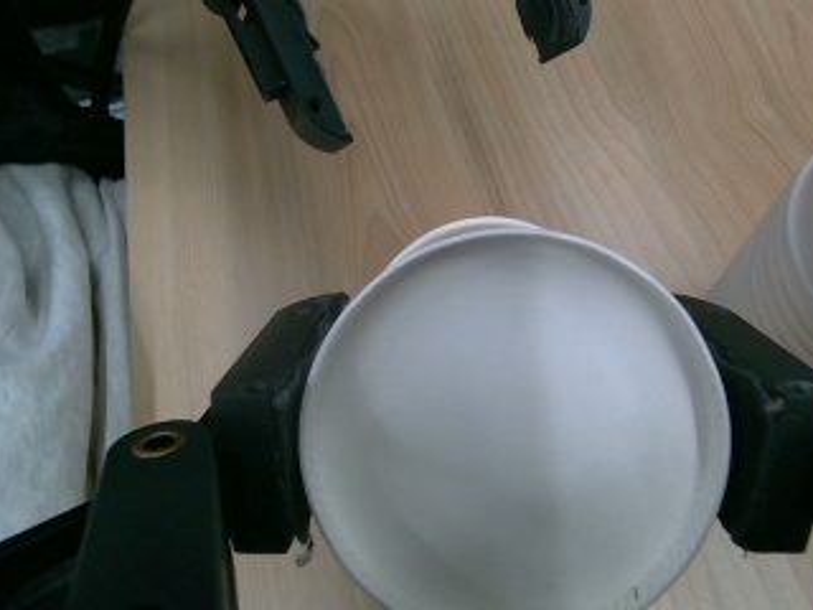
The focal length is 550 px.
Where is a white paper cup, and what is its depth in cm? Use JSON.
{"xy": [517, 438], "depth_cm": 7.4}
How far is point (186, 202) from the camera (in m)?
0.28
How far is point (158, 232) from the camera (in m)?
0.28
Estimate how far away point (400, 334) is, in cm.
7.4
